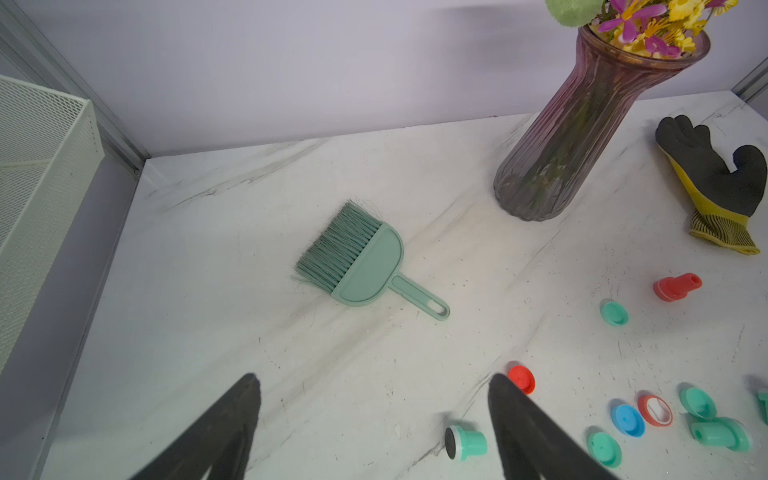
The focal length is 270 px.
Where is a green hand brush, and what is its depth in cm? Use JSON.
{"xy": [350, 262], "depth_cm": 35.2}
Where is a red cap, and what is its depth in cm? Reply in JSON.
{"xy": [521, 375], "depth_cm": 29.4}
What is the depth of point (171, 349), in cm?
31.1
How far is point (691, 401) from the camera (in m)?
0.279
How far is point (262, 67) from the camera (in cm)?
39.3
